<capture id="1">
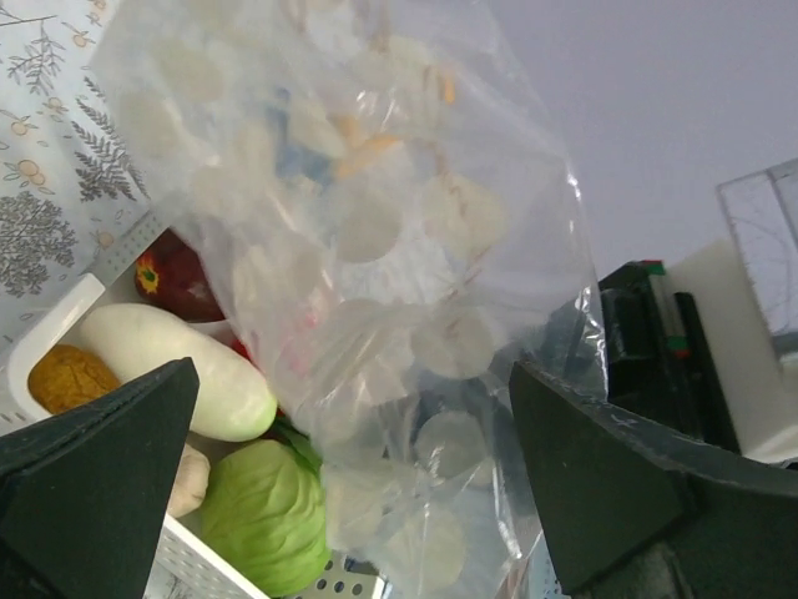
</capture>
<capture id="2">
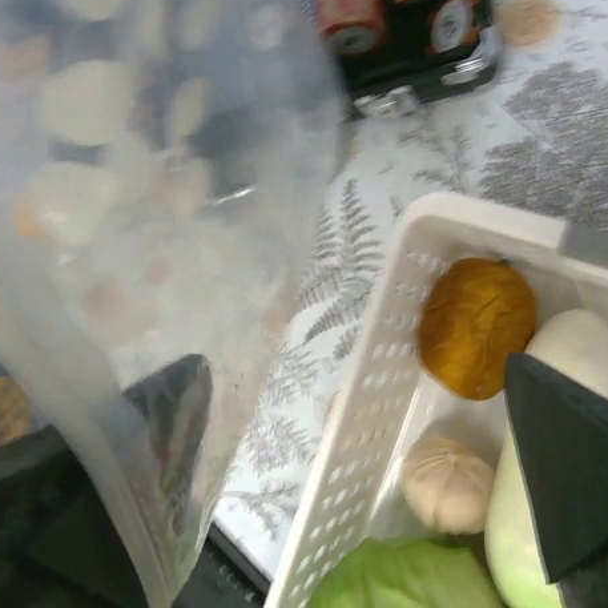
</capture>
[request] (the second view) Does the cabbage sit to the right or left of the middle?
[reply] right
